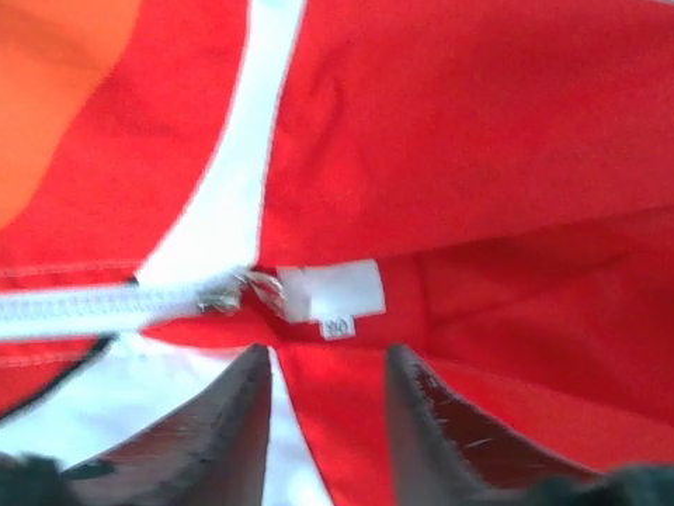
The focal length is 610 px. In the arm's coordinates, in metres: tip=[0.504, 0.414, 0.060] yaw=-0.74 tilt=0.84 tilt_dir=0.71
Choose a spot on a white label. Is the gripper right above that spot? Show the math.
White label: pixel (332, 291)
Spot straight below the gripper: (314, 339)
Gap right in the image ≈ 0.006 m
Gap up in the image ≈ 0.013 m
Image right, in the arm's axes = (cos(yaw), sin(yaw)) = (cos(-0.74), sin(-0.74)) = (0.738, -0.674)
Image up, in the arm's axes = (-sin(yaw), cos(yaw)) = (0.674, 0.738)
Move = gap right × image right + gap up × image up = 0.006 × (0.738, -0.674) + 0.013 × (0.674, 0.738) = (0.013, 0.006) m
Target = tip + move = (0.504, 0.414) + (0.013, 0.006) = (0.517, 0.420) m
Length of the move = √(0.013² + 0.006²) = 0.014 m
Lined up (within 0.02 m)? 0.014 < 0.02, so yes
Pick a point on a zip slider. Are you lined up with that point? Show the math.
Zip slider: pixel (226, 293)
Spot straight below the gripper: (314, 339)
Gap right in the image ≈ -0.025 m
Gap up in the image ≈ 0.012 m
Image right, in the arm's axes = (cos(yaw), sin(yaw)) = (cos(-0.74), sin(-0.74)) = (0.738, -0.674)
Image up, in the arm's axes = (-sin(yaw), cos(yaw)) = (0.674, 0.738)
Move = gap right × image right + gap up × image up = -0.025 × (0.738, -0.674) + 0.012 × (0.674, 0.738) = (-0.010, 0.026) m
Target = tip + move = (0.504, 0.414) + (-0.010, 0.026) = (0.494, 0.440) m
Length of the move = √((-0.010)² + 0.026²) = 0.028 m
Lined up (within 0.02 m)? 0.028 ≥ 0.02, so no
